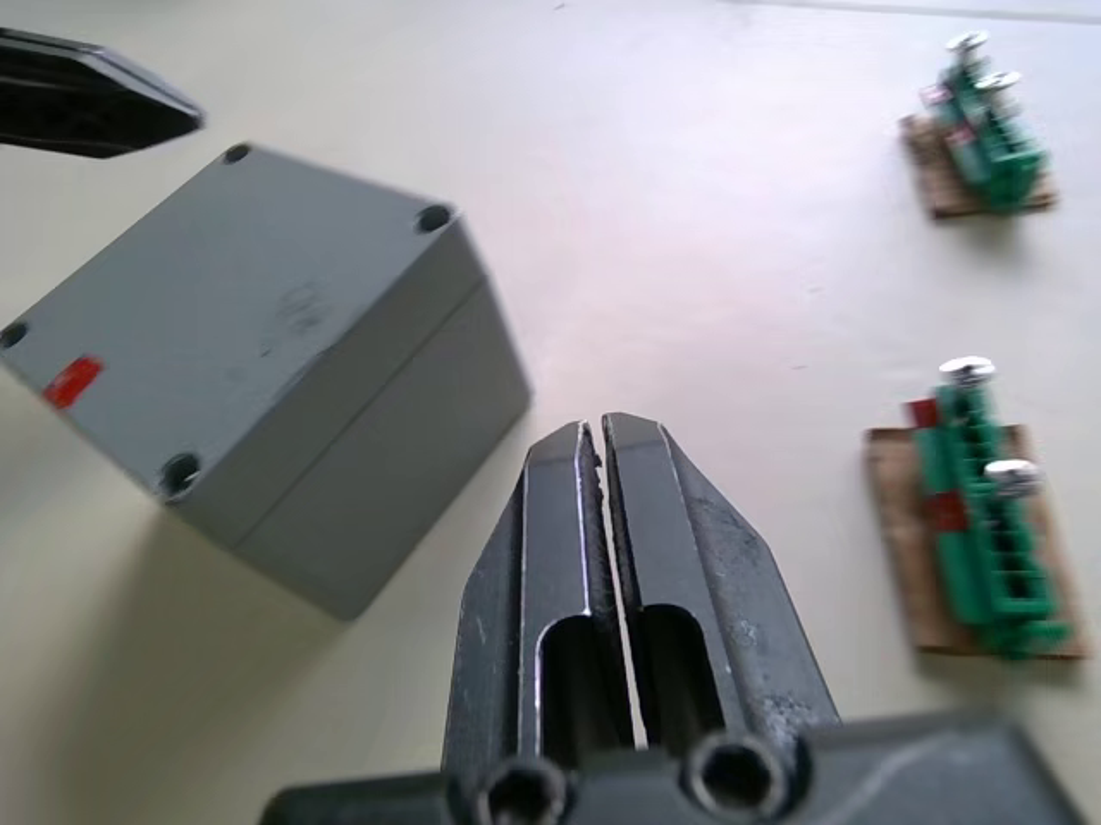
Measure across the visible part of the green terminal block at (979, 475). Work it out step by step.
Real size: about 5.4 cm
Endpoints: (957, 360), (1016, 659)
Size in pixels = sqrt((1016 - 957)^2 + (659 - 360)^2) = 305 px
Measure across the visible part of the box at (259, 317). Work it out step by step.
Real size: about 8.9 cm
Endpoints: (139, 221), (463, 482)
Size in pixels = sqrt((463 - 139)^2 + (482 - 221)^2) = 416 px
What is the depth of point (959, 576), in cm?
11.1
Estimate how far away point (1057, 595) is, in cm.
11.2
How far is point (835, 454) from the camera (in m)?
0.13
